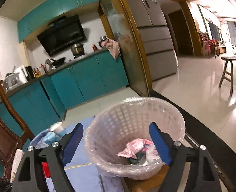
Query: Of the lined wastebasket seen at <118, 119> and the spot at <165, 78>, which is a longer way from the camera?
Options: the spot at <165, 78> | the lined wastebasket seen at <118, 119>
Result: the spot at <165, 78>
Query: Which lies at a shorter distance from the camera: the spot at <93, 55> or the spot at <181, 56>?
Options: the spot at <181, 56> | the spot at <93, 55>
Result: the spot at <93, 55>
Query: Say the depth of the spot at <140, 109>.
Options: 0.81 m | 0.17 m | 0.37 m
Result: 0.37 m
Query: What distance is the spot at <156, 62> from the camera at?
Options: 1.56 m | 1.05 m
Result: 1.56 m
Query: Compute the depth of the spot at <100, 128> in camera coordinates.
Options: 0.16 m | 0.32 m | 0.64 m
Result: 0.32 m
